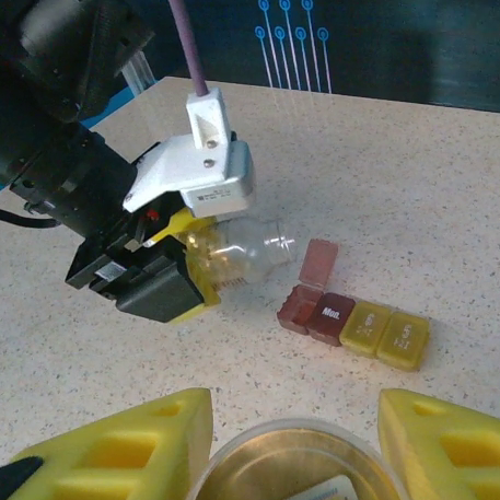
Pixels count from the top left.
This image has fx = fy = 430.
If you covered the right half of this photo with your hand, would most of the dark red end box at <334, 307> still be visible?
no
Suppose the dark red end box at <334, 307> gets bumped leftward in the photo. Does that move it toward the centre?
yes
